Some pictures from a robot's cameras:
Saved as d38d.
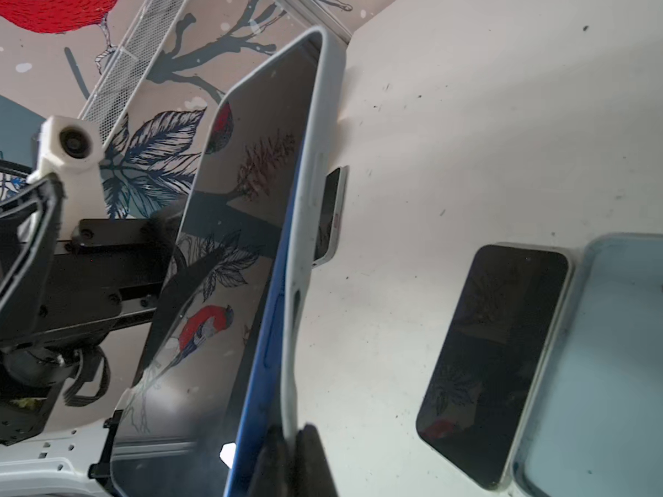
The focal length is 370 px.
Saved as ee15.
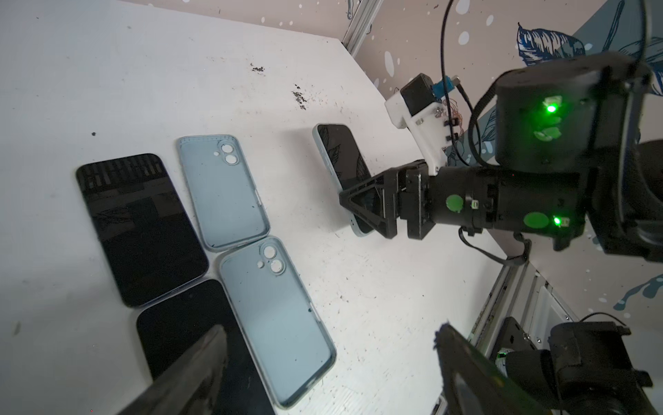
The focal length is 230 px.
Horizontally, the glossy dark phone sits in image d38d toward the right.
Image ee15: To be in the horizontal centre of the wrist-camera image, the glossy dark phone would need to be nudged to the right.
